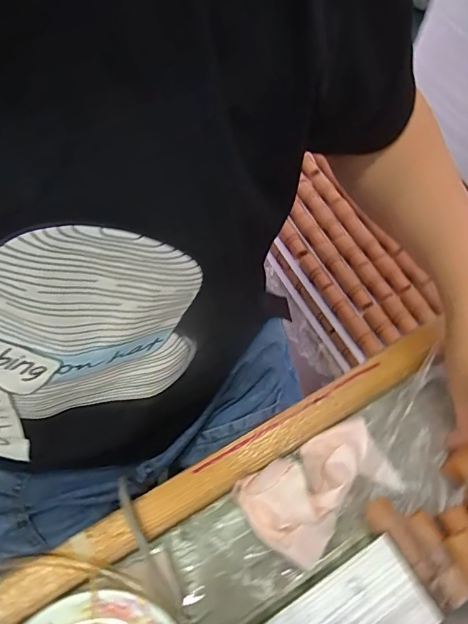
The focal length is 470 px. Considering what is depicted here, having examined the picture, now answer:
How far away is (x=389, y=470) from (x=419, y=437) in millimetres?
38

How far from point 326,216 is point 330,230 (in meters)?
0.03

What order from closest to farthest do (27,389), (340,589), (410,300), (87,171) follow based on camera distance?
(87,171) < (27,389) < (340,589) < (410,300)

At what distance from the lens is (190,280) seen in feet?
0.82

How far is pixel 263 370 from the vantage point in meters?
0.47

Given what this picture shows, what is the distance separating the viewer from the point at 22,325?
0.23 m

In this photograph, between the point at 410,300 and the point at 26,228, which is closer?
the point at 26,228

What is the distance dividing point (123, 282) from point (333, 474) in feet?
0.74

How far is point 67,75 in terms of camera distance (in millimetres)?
173

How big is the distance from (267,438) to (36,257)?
23.1 centimetres

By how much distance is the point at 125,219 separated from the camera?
211 millimetres

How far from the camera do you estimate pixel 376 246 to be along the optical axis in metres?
0.69

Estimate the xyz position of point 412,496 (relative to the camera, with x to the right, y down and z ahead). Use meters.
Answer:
(0.138, 0.142, 0.365)

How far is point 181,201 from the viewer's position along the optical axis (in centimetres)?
21.9

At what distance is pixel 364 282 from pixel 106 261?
1.669ft

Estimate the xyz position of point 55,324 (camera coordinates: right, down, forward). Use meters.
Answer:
(-0.086, 0.006, 0.230)

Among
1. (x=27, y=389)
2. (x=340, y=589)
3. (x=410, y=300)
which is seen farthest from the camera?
(x=410, y=300)

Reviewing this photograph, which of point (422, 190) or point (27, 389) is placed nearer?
point (27, 389)

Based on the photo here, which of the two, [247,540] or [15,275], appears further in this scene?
[247,540]

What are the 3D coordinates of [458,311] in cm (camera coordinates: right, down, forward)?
(16.1, -0.1, 33.5)

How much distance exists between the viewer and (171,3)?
0.17m

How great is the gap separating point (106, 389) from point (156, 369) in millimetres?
34

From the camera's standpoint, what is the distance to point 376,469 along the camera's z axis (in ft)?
1.23
